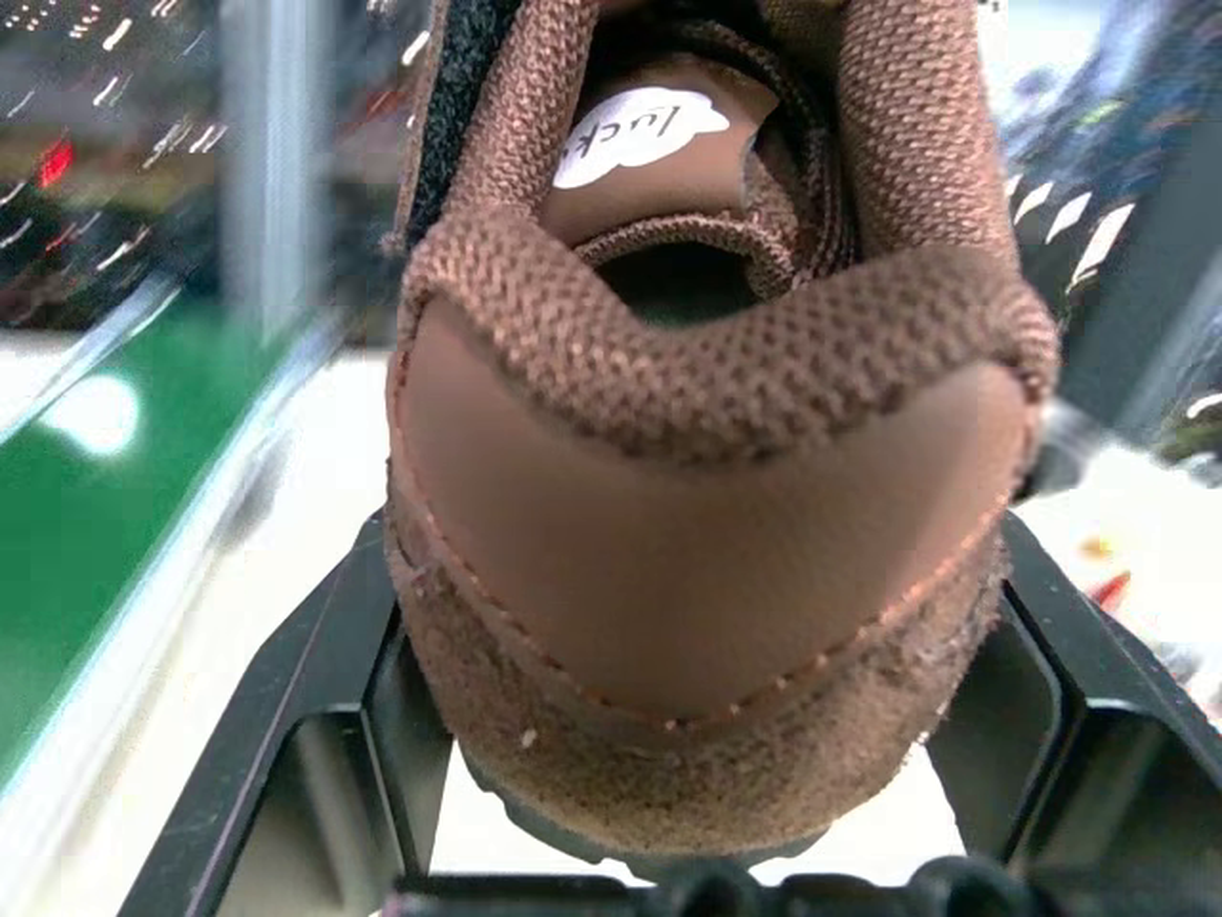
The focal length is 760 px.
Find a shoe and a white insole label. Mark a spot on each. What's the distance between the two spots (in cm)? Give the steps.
Shoe: at (709, 461), depth ≈ 5.3 cm
White insole label: at (648, 132), depth ≈ 8.2 cm
Gap in the image plane ≈ 3.6 cm
Depth gap = 8.2 − 5.3 = 2.9 cm
Distance = √(gap in the image plane² + depth gap²) = √(3.6² + 2.9²) = 4.6 cm
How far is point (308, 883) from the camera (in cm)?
6.5
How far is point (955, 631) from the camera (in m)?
0.061
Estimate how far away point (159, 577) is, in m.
0.337
